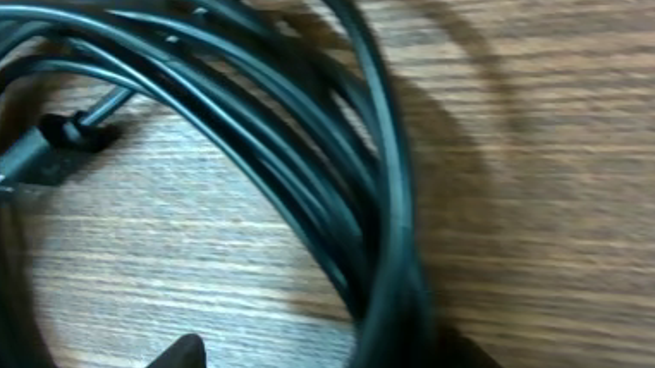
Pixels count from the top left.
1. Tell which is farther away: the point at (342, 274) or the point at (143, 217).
point at (143, 217)
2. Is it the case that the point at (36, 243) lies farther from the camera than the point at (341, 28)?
Yes
